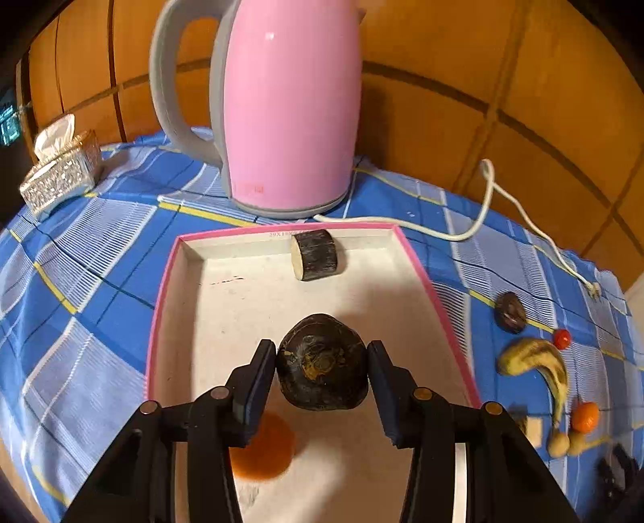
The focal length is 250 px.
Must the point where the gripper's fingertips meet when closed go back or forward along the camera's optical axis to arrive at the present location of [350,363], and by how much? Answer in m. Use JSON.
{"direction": "back", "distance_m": 0.027}

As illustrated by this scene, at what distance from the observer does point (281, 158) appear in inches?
7.41

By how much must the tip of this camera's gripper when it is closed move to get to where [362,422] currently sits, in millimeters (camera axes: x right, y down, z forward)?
(26, 52, 1)

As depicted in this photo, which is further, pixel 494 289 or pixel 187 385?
pixel 494 289

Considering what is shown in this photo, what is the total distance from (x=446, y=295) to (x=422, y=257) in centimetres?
4.6

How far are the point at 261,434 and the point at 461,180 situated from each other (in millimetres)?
432

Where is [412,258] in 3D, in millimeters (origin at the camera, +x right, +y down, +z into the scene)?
(73, -18, 186)

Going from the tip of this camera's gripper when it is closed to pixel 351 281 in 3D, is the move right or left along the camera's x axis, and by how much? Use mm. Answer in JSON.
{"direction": "right", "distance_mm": 26}

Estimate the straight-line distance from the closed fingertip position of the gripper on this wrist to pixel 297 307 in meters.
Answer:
0.052

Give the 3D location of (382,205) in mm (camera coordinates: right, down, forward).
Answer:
(72, -86, 269)

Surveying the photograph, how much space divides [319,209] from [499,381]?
232 mm

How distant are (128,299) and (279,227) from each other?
0.484 feet

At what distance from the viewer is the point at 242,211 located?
23.4 centimetres

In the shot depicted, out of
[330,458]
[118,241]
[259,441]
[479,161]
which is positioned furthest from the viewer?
[479,161]

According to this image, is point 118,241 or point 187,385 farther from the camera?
point 118,241

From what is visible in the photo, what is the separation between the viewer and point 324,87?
5.82 inches

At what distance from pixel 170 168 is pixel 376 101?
323 mm

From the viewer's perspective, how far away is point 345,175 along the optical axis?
23.7cm

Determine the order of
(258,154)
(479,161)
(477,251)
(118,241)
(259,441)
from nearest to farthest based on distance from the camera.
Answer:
(259,441) < (258,154) < (118,241) < (477,251) < (479,161)

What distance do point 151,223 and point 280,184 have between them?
15.1 centimetres

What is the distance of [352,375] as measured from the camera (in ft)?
0.334

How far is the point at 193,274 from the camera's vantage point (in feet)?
0.597

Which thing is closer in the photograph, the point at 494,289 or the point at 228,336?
the point at 228,336

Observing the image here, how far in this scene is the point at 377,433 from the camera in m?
0.127

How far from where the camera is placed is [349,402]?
3.98 inches

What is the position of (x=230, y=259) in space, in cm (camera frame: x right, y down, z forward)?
(-7.5, -1.7, 19.6)

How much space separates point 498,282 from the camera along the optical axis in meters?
0.227
